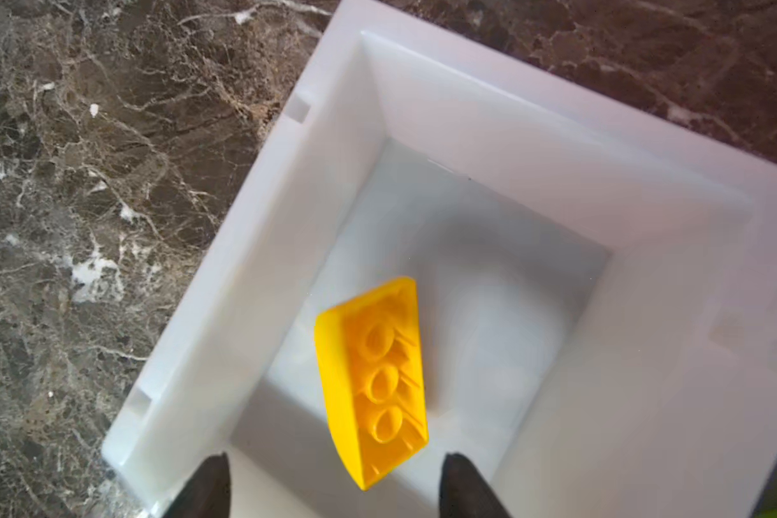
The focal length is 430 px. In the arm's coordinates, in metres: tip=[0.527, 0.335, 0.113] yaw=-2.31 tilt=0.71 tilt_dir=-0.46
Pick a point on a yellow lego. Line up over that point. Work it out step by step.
Yellow lego: pixel (375, 379)
Spot straight below the gripper: (366, 429)
Offset right in the image ≈ 0.003 m
Offset up in the image ≈ 0.015 m
Image right, in the arm's axes = (cos(yaw), sin(yaw)) = (cos(-2.31), sin(-2.31)) = (-0.674, -0.739)
Image up, in the arm's axes = (-sin(yaw), cos(yaw)) = (0.739, -0.674)
Move = offset right * image right + offset up * image up = 0.003 * (-0.674, -0.739) + 0.015 * (0.739, -0.674) = (0.009, -0.012) m
Target = tip + move = (0.527, 0.335) + (0.009, -0.012) = (0.536, 0.323) m
Distance to move = sqrt(0.009^2 + (-0.012)^2) = 0.015 m
Already lined up (within 0.02 m)? 0.015 < 0.02, so yes
